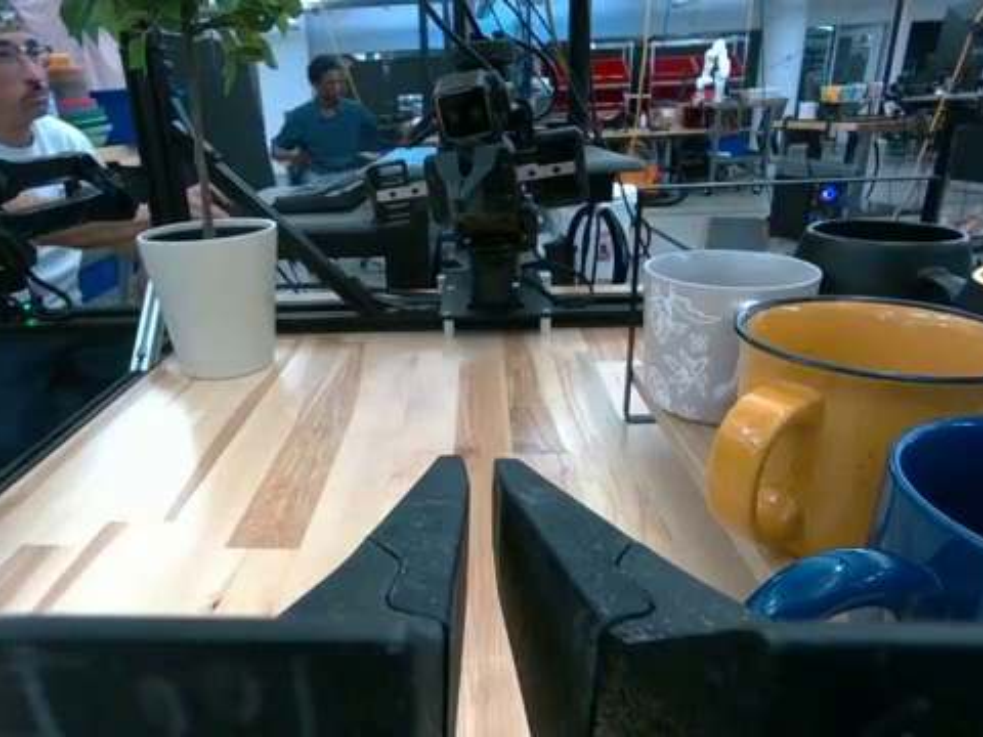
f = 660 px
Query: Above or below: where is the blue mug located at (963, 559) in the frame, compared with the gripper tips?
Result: below
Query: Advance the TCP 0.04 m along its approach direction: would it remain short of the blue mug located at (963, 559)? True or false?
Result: true
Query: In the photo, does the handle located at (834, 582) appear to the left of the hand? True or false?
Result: false
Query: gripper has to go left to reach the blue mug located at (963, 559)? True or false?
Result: false
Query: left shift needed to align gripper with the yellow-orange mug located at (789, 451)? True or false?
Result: false
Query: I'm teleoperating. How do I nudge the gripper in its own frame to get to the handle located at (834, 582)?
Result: right by 0.106 m; down by 0.065 m; forward by 0.057 m
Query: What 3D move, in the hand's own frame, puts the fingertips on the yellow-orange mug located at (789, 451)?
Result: right by 0.148 m; down by 0.075 m; forward by 0.157 m
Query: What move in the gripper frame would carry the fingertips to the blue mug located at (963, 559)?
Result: right by 0.138 m; down by 0.055 m; forward by 0.054 m
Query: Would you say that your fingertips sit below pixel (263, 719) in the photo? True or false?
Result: false
